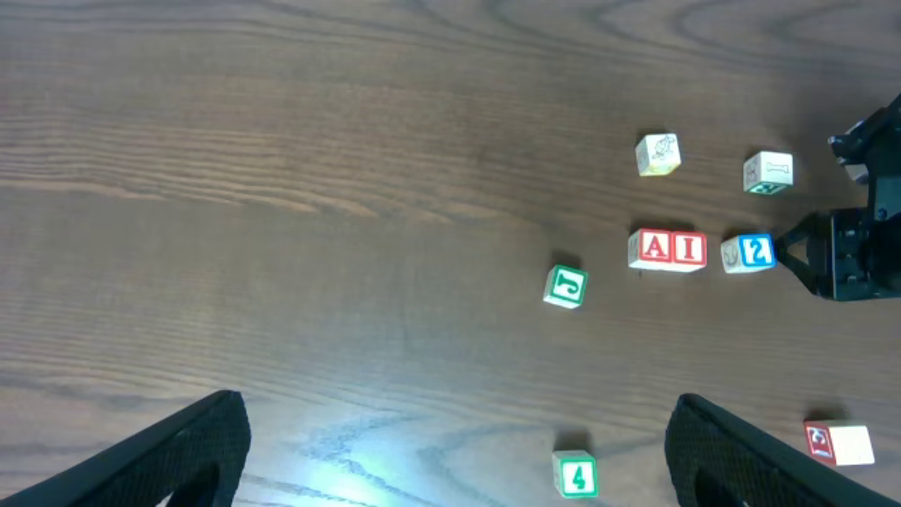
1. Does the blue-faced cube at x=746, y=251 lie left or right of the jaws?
Right for the blue-faced cube at x=746, y=251.
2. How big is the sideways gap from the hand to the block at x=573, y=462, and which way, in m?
About 0.098m right, I think.
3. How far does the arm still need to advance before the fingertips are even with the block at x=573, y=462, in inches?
It's 7.4in.
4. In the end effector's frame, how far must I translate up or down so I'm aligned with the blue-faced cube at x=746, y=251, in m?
The gripper should go 0.104m down.
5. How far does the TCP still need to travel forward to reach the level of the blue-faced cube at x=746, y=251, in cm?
29.5cm or so.
